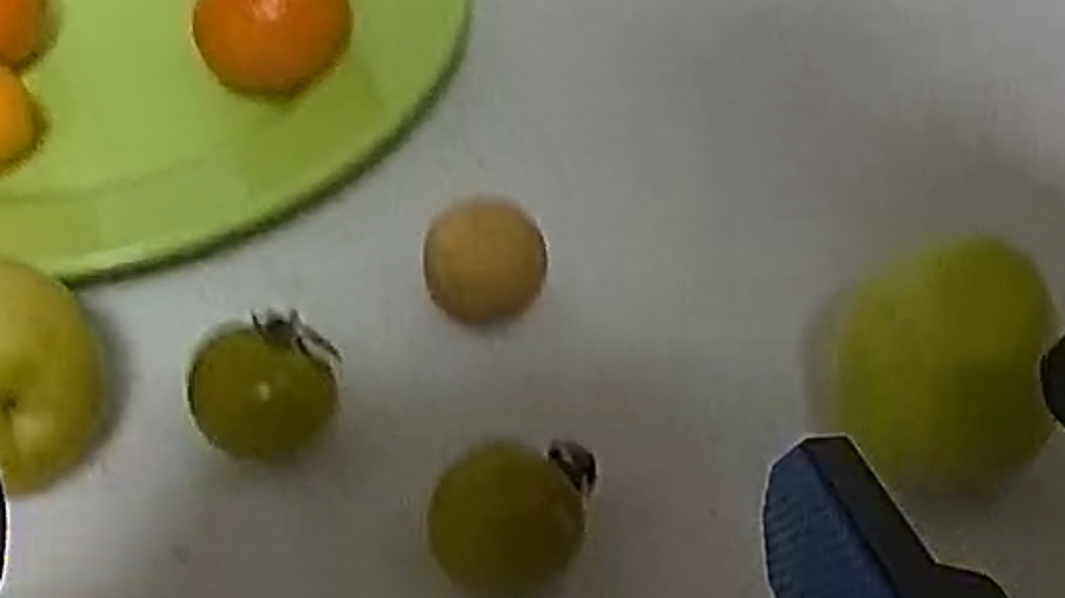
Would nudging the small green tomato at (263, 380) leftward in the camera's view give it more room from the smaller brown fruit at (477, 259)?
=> Yes.
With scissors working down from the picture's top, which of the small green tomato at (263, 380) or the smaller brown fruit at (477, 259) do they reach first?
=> The smaller brown fruit.
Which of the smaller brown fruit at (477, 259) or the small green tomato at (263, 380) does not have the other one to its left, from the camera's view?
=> The small green tomato.
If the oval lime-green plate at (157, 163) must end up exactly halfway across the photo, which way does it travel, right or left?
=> Right.
